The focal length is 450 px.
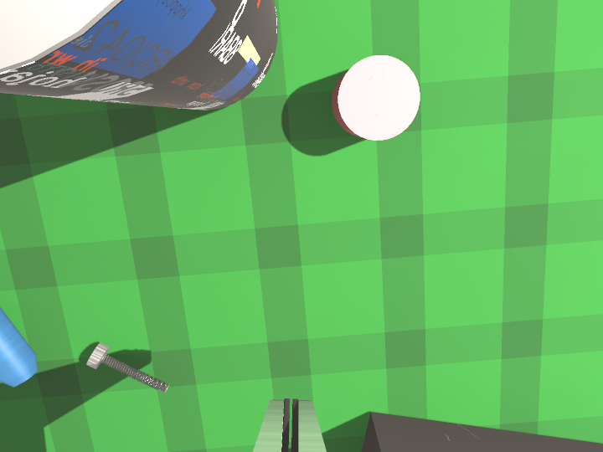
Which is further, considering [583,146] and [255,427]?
[255,427]

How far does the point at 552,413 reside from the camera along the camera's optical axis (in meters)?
0.20

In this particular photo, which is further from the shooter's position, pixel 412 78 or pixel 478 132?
pixel 478 132

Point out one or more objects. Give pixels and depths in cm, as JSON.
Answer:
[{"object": "cylinder", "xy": [376, 98], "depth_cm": 14.1}, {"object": "bolt", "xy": [121, 367], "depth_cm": 18.1}]

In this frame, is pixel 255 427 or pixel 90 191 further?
pixel 255 427

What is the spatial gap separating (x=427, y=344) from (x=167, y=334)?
0.354 feet

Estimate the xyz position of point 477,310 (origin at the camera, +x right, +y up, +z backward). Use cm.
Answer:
(7.2, -3.5, -18.4)

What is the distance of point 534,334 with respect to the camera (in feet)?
0.61

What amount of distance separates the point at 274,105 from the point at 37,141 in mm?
88

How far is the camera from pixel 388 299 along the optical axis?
18.2 centimetres

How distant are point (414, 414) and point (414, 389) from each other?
12 millimetres

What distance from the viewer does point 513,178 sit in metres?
0.17

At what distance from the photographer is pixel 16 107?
163mm

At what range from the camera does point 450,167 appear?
0.559ft

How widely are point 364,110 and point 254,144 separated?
4.6 cm

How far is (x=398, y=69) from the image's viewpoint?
13.9 cm

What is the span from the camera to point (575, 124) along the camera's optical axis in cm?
16.7

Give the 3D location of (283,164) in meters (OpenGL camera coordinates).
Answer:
(-0.007, 0.023, -0.169)
